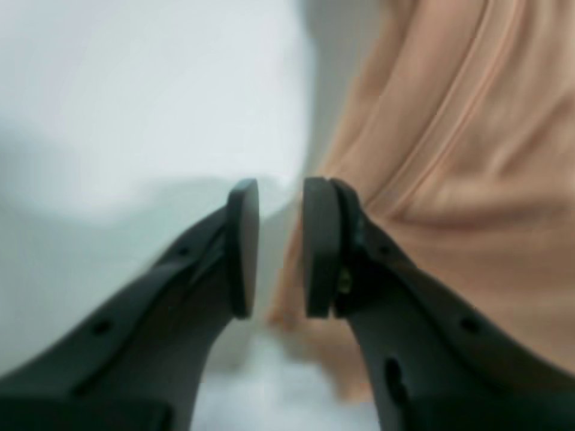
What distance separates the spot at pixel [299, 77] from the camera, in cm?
13cm

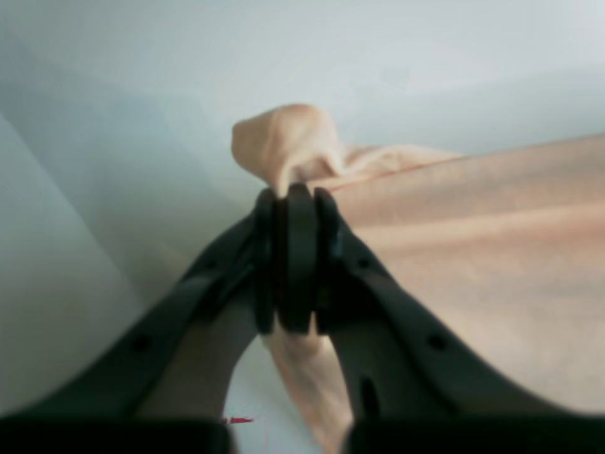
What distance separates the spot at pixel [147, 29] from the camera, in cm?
38cm

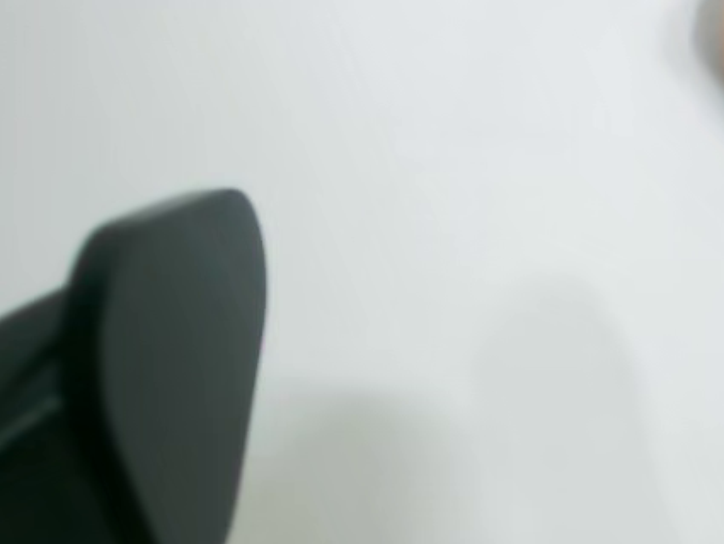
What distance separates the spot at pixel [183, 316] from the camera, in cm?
10cm

